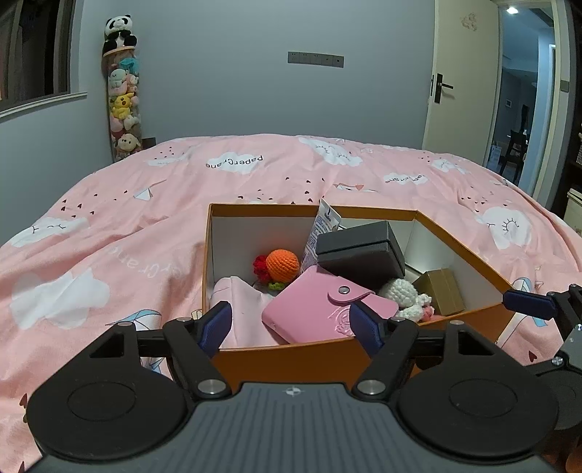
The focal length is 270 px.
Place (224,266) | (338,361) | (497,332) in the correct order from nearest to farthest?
(338,361)
(497,332)
(224,266)

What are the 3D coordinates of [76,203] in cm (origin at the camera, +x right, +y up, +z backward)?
(-51.9, 9.4, -49.7)

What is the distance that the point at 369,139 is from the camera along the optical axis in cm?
203.0

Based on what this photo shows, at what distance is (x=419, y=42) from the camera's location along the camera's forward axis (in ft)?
5.17

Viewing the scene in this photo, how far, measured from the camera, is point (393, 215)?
0.36m

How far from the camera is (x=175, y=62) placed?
1587mm

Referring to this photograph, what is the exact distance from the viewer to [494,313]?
172mm

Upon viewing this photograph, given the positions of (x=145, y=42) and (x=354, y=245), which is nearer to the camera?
(x=354, y=245)

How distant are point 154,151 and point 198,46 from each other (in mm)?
1235

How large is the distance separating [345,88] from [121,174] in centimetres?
176.5

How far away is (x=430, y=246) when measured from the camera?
0.34m

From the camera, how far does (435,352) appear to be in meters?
0.08

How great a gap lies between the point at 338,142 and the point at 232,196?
82.4 centimetres

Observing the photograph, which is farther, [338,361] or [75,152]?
[75,152]

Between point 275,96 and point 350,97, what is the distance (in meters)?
0.58

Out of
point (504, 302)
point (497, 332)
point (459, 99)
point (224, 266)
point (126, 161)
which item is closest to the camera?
point (504, 302)

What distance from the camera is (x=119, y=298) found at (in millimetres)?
251

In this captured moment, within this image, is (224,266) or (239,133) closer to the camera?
(224,266)

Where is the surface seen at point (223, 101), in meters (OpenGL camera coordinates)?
(-0.518, 1.068, -1.813)

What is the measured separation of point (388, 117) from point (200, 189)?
1891 millimetres

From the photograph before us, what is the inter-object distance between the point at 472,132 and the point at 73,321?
2.77 meters

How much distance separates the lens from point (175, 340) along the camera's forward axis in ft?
0.27

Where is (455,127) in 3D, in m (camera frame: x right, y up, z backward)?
(1.434, 1.006, -1.907)
